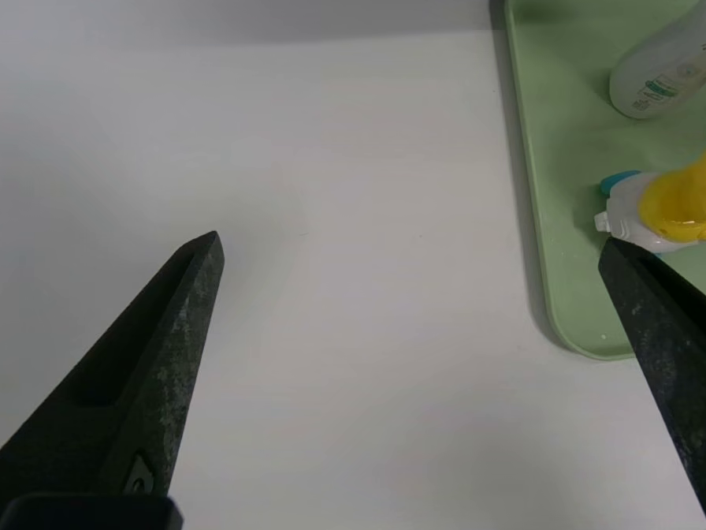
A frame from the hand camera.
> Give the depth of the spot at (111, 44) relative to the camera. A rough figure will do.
The spot at (111, 44) appears at a camera distance of 330 millimeters.
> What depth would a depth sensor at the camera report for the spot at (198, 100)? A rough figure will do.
The spot at (198, 100) has a depth from the camera of 327 millimeters.
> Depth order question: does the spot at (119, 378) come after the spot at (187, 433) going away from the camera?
No
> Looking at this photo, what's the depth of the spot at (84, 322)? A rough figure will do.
Looking through the camera, the spot at (84, 322) is about 306 millimeters away.
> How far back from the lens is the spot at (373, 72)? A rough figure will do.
The depth of the spot at (373, 72) is 333 millimeters.
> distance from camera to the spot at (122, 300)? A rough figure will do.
The spot at (122, 300) has a depth from the camera of 308 millimeters.
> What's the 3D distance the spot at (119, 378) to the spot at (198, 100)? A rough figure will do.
From the spot at (119, 378) to the spot at (198, 100) it is 281 millimeters.
